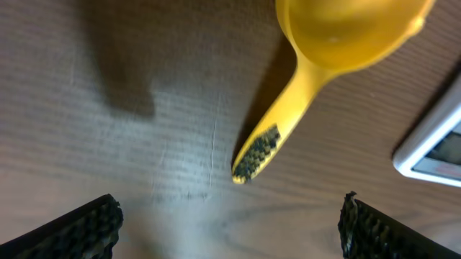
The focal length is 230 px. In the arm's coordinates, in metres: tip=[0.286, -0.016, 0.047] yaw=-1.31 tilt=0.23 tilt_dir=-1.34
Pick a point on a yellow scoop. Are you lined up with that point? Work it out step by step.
Yellow scoop: at (343, 32)
Going straight down, the gripper lands at: (210, 141)
Offset right in the picture: about 0.071 m
Offset up in the picture: about 0.065 m
Picture right, in the arm's axes = (cos(yaw), sin(yaw)) = (cos(-1.31), sin(-1.31)) = (0.258, -0.966)
Picture up, in the arm's axes = (-sin(yaw), cos(yaw)) = (0.966, 0.258)
Move = offset right * picture right + offset up * picture up = 0.071 * (0.258, -0.966) + 0.065 * (0.966, 0.258) = (0.081, -0.052) m
Goal = tip + move = (0.286, -0.016) + (0.081, -0.052) = (0.367, -0.068) m
Distance to move = sqrt(0.081^2 + (-0.052)^2) = 0.096 m
Lined up (within 0.02 m)? 0.096 >= 0.02, so no
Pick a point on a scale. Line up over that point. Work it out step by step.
Scale: at (428, 154)
Going straight down, the gripper lands at: (210, 141)
Offset right in the picture: about 0.155 m
Offset up in the picture: about -0.017 m
Picture right, in the arm's axes = (cos(yaw), sin(yaw)) = (cos(-1.31), sin(-1.31)) = (0.258, -0.966)
Picture up, in the arm's axes = (-sin(yaw), cos(yaw)) = (0.966, 0.258)
Move = offset right * picture right + offset up * picture up = 0.155 * (0.258, -0.966) + (-0.017) * (0.966, 0.258) = (0.024, -0.154) m
Goal = tip + move = (0.286, -0.016) + (0.024, -0.154) = (0.310, -0.170) m
Distance to move = sqrt(0.024^2 + (-0.154)^2) = 0.156 m
Already lined up (within 0.02 m)? 0.156 >= 0.02, so no
